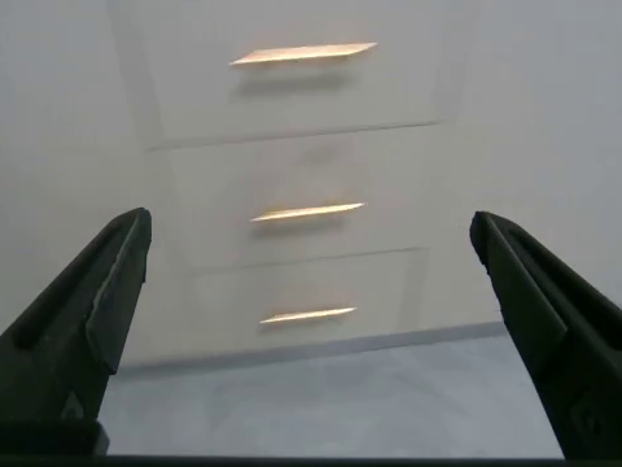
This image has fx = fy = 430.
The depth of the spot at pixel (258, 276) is 753 mm.
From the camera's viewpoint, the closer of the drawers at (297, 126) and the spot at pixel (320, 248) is the drawers at (297, 126).
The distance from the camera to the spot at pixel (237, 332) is 841 mm.
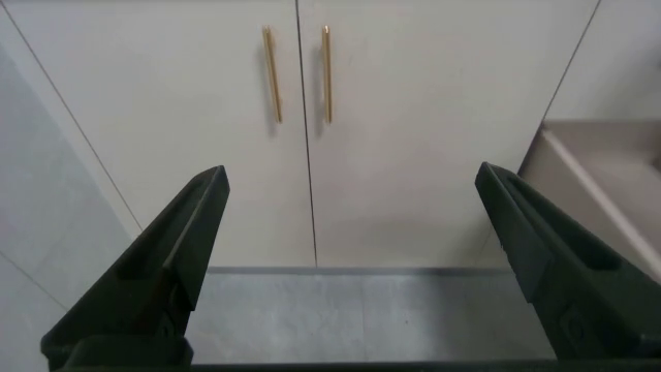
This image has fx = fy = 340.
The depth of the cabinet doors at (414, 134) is 579 mm.
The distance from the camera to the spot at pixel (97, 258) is 681 mm.
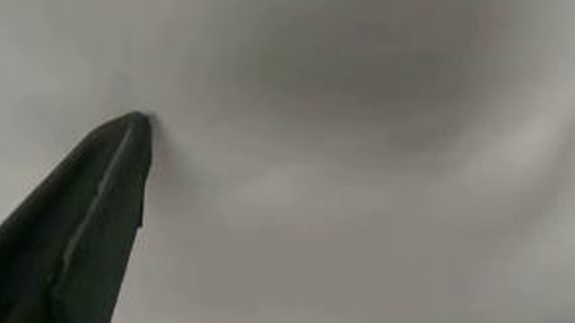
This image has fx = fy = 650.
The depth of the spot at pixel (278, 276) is 228 mm.
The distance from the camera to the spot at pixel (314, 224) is 197 mm.
